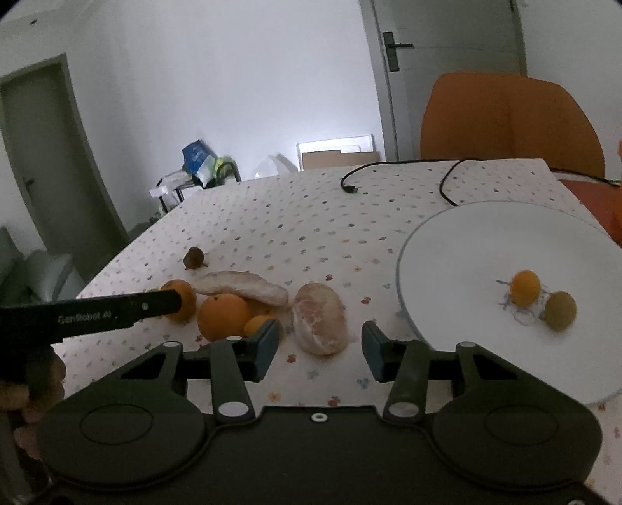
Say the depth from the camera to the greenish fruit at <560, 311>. Roughly 139 millimetres from the viewpoint.
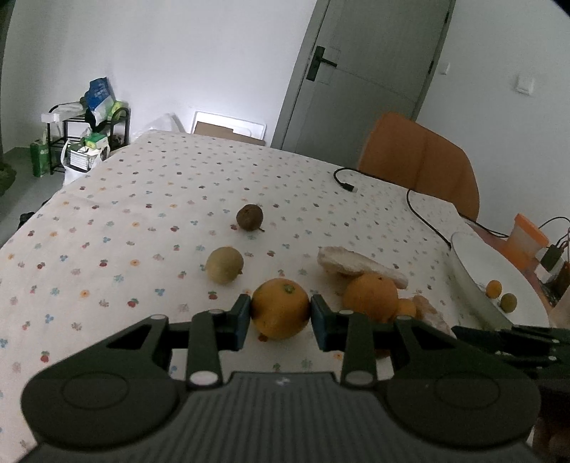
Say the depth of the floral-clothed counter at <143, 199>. Roughly 241 millimetres from the viewpoint.
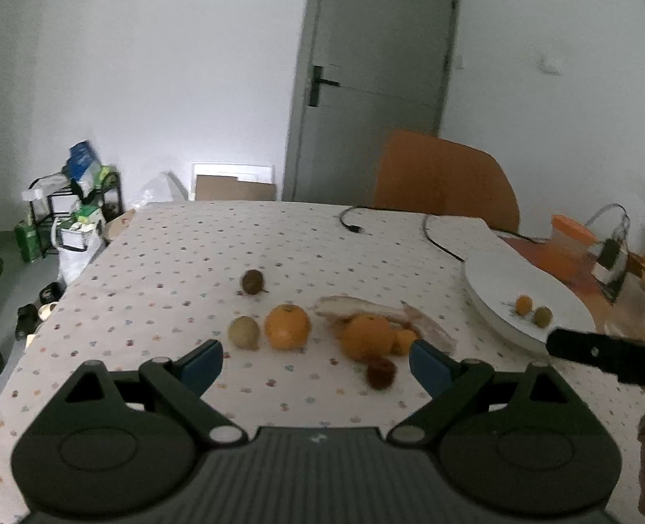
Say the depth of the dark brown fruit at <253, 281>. Roughly 307 millimetres from the viewpoint.
